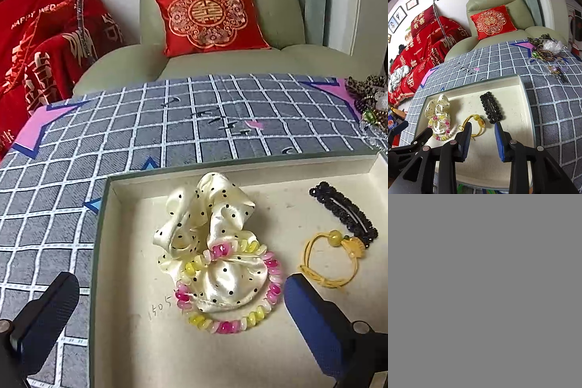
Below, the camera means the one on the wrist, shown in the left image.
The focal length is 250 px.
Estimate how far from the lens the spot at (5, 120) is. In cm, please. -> The depth is 74.8 centimetres.
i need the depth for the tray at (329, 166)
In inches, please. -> It's about 8.8 inches away.
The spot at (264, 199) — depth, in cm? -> Its depth is about 22.1 centimetres.
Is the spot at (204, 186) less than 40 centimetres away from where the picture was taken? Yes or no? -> yes
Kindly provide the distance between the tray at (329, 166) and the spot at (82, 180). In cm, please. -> Around 26.8 centimetres.
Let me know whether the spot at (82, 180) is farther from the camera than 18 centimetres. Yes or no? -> yes
